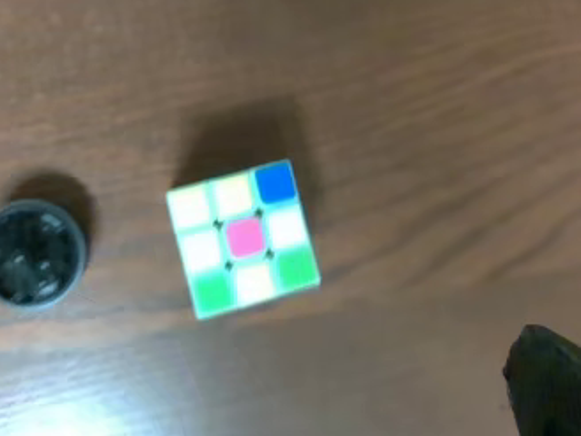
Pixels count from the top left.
For someone being photographed and looking back at this camera, is the black cap at (x=34, y=256) on their right or left?
=> right
If the image were rotated 180 degrees, which side of the colour cube at (x=243, y=240) would the black cap at (x=34, y=256) be on, right or left?
=> right
